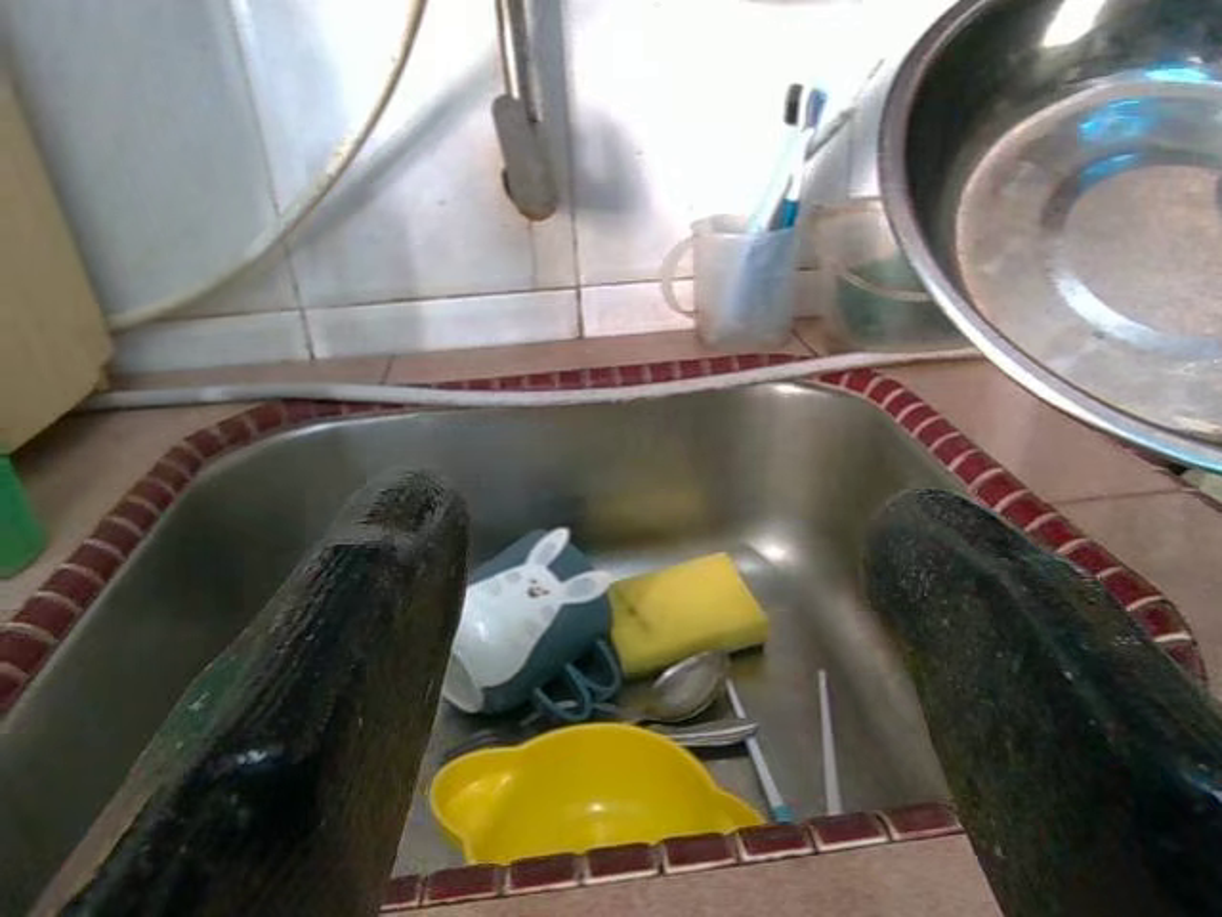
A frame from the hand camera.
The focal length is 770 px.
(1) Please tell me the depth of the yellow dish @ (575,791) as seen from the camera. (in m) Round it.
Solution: 0.36
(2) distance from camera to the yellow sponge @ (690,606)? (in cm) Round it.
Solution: 49
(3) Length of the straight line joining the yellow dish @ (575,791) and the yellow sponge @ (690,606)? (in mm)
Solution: 160
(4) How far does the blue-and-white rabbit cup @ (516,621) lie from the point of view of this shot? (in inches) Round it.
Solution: 17
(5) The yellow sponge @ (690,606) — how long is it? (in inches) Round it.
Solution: 4
